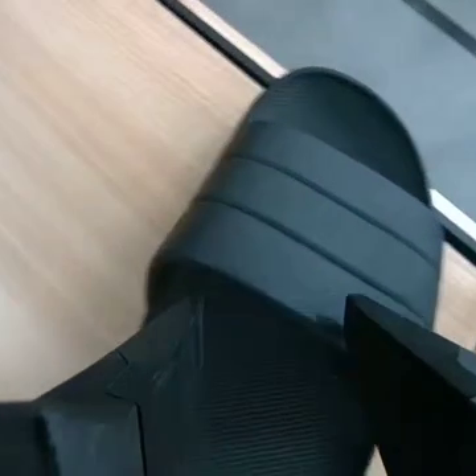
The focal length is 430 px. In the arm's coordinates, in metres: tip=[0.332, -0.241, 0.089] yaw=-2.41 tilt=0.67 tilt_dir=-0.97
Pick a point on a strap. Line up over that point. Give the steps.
Strap: at (300, 245)
Going straight down, the gripper lands at: (264, 324)
Offset right in the picture ≈ 0.013 m
Offset up in the picture ≈ 0.026 m
Picture right, in the arm's axes = (cos(yaw), sin(yaw)) = (cos(-2.41), sin(-2.41)) = (-0.744, -0.668)
Picture up, in the arm's axes = (-sin(yaw), cos(yaw)) = (0.668, -0.744)
Move = offset right × picture right + offset up × picture up = 0.013 × (-0.744, -0.668) + 0.026 × (0.668, -0.744) = (0.008, -0.028) m
New position = tip + move = (0.332, -0.241) + (0.008, -0.028) = (0.340, -0.269) m
Length of the move = √(0.008² + (-0.028)²) = 0.029 m
Lined up already (within 0.02 m)? 0.029 ≥ 0.02, so no
